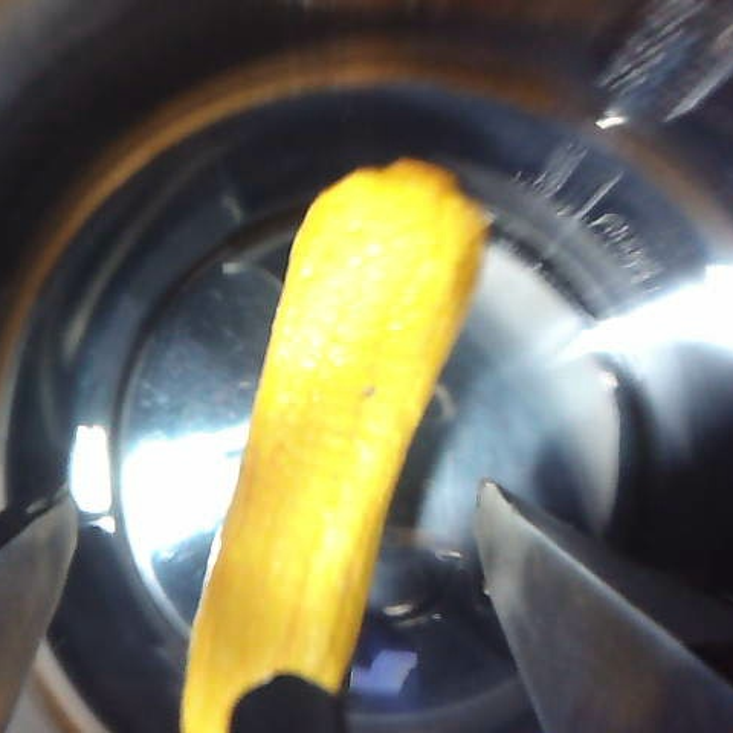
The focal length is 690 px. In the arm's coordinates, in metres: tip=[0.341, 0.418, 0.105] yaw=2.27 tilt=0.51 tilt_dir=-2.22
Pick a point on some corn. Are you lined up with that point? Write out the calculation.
Corn: pixel (350, 443)
Going straight down, the gripper lands at: (275, 497)
Error right in the picture ≈ 0.014 m
Error up in the picture ≈ 0.010 m
Picture right, in the arm's axes = (cos(yaw), sin(yaw)) = (cos(2.27), sin(2.27)) = (-0.644, 0.765)
Picture up, in the arm's axes = (-sin(yaw), cos(yaw)) = (-0.765, -0.644)
Move = error right * picture right + error up * picture up = 0.014 * (-0.644, 0.765) + 0.010 * (-0.765, -0.644) = (-0.017, 0.004) m
New position = tip + move = (0.341, 0.418) + (-0.017, 0.004) = (0.324, 0.422) m
Length of the move = sqrt((-0.017)^2 + 0.004^2) = 0.017 m
Lined up (within 0.02 m)? 0.017 < 0.02, so yes
